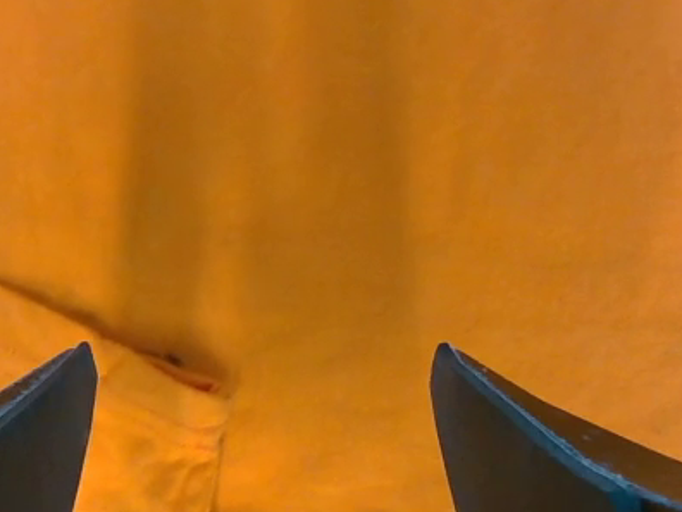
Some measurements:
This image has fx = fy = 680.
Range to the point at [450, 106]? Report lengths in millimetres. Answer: 171 millimetres or so.
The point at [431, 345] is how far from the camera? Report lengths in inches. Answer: Approximately 7.3 inches.
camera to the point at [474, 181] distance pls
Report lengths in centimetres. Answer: Close to 17.7 centimetres.
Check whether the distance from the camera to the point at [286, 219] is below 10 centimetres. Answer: No
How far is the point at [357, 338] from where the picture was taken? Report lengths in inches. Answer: I'd estimate 7.2 inches.
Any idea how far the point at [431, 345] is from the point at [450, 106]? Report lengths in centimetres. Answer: About 6.3 centimetres apart.
